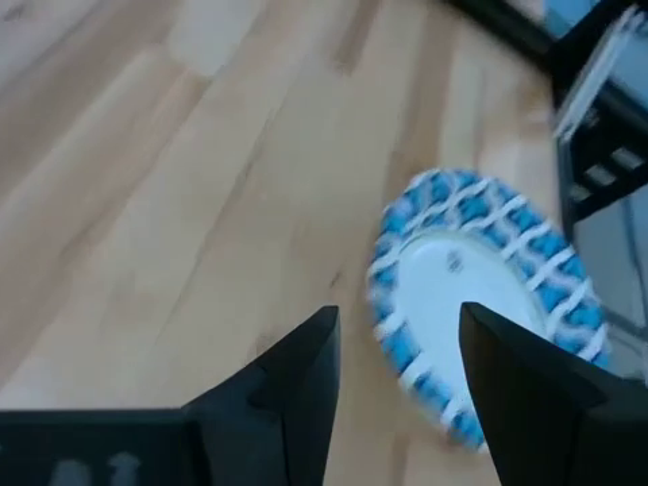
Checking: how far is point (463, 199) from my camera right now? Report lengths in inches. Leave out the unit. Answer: 12
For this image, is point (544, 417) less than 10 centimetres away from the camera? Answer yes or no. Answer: yes
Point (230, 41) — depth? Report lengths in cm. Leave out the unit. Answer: 32
